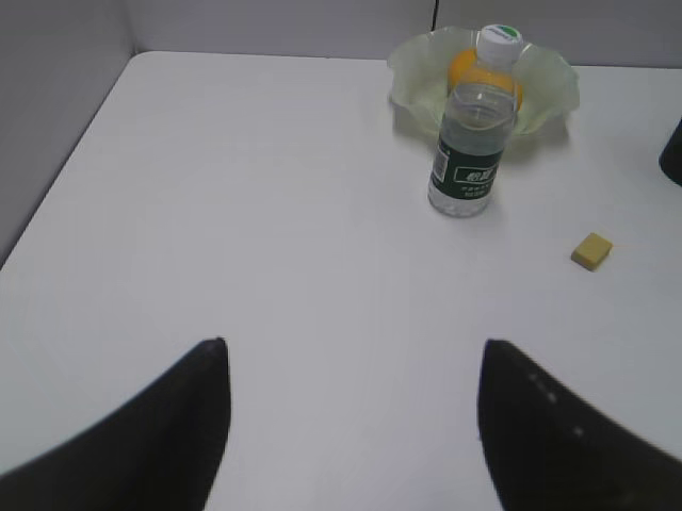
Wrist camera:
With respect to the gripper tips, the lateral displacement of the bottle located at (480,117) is 108 mm to the right.
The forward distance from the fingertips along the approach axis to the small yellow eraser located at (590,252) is 324 mm.
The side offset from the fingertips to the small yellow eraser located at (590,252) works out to 213 mm to the right.
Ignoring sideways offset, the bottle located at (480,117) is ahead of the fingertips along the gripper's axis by 333 mm.
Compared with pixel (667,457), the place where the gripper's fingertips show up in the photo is higher.
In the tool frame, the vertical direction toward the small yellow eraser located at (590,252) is down.
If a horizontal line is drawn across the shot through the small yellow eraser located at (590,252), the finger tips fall below it.
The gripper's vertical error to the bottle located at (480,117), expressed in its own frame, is 10 mm up.
